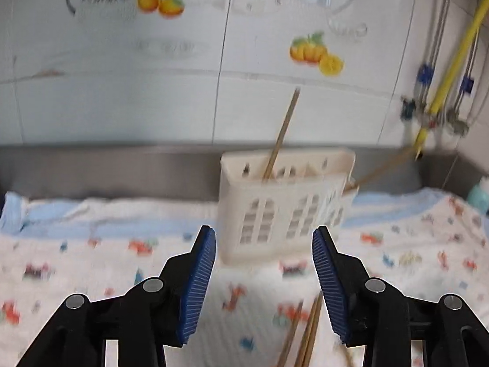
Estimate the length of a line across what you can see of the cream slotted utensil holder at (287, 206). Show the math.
True span ~ 15.3 cm
Opposite edges: (285, 257), (286, 149)
Span in pixels = sqrt((286 - 285)**2 + (257 - 149)**2) = 108 px
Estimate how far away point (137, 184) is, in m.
0.389
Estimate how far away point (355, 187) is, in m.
0.378
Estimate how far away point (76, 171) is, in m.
0.346
